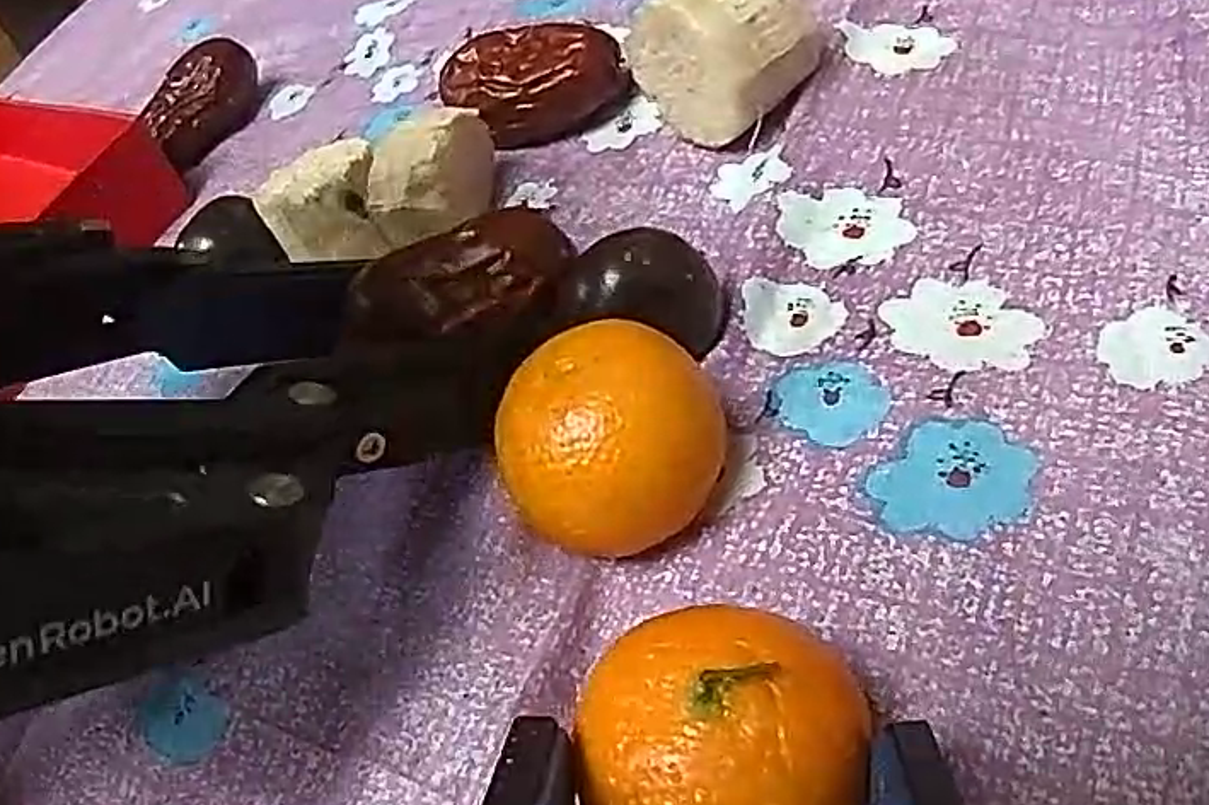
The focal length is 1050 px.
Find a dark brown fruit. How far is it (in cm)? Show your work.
Location: (653, 280)
Opposite edges: (572, 266), (725, 305)
Size in the image = sqrt((725 - 572)^2 + (305 - 266)^2) = 158 px
Actual size: about 2.7 cm
Depth = focal length * actual size / size in the image = 1050 * 2.7 / 158 = 17.9 cm
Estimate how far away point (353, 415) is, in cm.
14.0
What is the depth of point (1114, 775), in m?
0.12
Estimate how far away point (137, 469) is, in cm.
11.9
